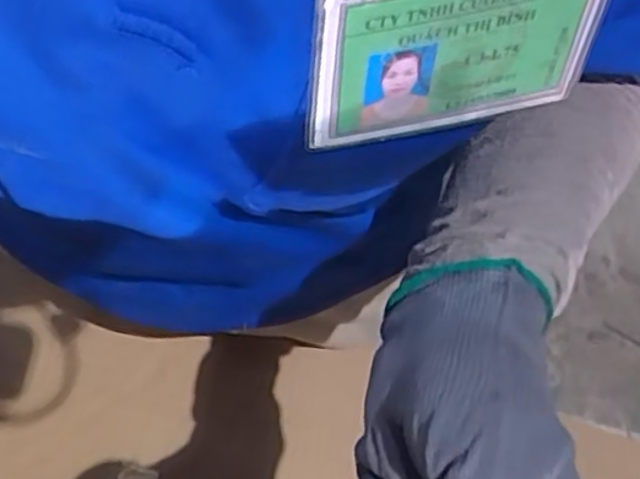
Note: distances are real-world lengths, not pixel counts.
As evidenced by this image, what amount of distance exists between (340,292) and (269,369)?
13.0 cm

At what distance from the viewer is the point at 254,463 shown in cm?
55.7

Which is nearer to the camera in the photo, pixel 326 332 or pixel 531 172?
pixel 531 172

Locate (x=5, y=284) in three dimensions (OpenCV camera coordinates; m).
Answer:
(-0.249, 0.036, 0.574)

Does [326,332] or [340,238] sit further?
[326,332]

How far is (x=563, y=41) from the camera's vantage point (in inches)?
10.53

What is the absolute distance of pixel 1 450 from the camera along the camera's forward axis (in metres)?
0.54

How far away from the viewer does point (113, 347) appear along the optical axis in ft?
1.87

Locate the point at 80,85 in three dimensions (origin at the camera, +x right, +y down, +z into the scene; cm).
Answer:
(-8.4, -5.4, 25.8)

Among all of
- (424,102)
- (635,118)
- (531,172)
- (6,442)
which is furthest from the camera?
(6,442)

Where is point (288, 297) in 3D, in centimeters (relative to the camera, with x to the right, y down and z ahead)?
(-1.9, 3.5, 45.9)

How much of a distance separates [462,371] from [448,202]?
110 millimetres

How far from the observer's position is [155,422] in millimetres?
558

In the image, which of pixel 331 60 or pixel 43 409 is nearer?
pixel 331 60

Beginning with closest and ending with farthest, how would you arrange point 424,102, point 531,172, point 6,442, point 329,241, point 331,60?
point 331,60 < point 424,102 < point 531,172 < point 329,241 < point 6,442

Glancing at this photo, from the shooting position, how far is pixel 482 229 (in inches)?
12.03

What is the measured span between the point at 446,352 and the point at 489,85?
94 millimetres

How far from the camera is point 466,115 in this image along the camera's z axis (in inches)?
10.98

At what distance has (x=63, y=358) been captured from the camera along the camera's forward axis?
1.843 ft

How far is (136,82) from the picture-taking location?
0.26 m

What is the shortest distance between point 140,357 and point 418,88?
0.38m

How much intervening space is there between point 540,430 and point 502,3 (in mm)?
135

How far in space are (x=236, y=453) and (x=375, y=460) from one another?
0.31m
